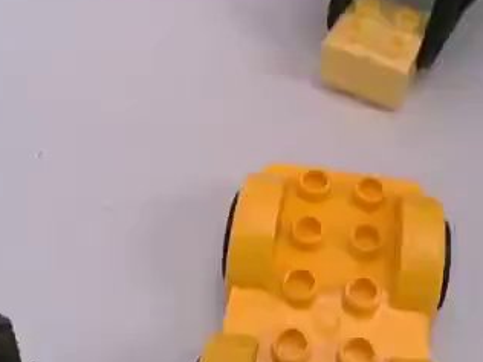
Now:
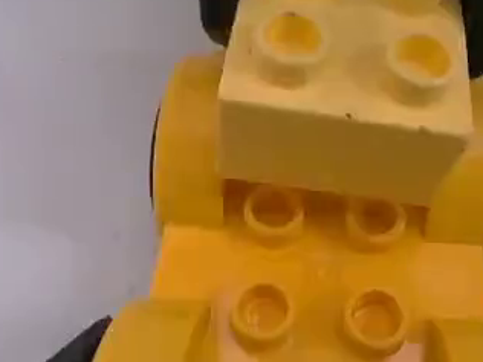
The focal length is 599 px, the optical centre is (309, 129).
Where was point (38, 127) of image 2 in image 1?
[158, 215]
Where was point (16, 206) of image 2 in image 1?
[147, 272]
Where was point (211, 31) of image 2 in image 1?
moved
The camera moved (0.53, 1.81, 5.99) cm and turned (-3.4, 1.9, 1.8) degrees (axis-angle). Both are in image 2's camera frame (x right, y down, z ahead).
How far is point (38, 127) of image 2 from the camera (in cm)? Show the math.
Match in image 1: (158, 215)
Lens distortion: small
Corrected for the turn = (158, 215) rotated by (3.4, -1.9, -1.8) degrees = (140, 185)
Shift in x = 140 - 38 = 102 px
Pixels from centre = 140 - 309 = -169 px
Depth = (focal length · move right - pixels from centre · move ahead) / shift = (599 · 0.53 - (-169) · 5.99) / 102 = (317.47 - (-1012.31)) / 102 = 1329.78 / 102 = 13.0 cm
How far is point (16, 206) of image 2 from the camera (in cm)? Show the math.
Match in image 1: (147, 272)
Lens distortion: small
Corrected for the turn = (147, 272) rotated by (3.4, -1.9, -1.8) degrees = (132, 241)
Shift in x = 132 - 16 = 116 px
Pixels from centre = 132 - 309 = -177 px
Depth = (focal length · move right - pixels from centre · move ahead) / shift = (599 · 0.53 - (-177) · 5.99) / 116 = (317.47 - (-1060.23)) / 116 = 1377.7 / 116 = 11.9 cm
